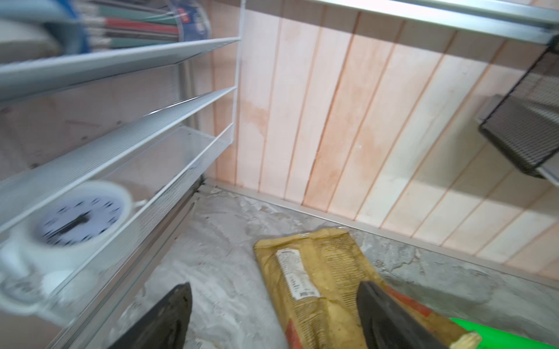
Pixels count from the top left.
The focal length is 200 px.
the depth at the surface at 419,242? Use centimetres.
Around 44.1 cm.
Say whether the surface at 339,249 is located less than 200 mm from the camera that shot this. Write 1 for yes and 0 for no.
0
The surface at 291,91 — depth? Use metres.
Close to 0.372 m.
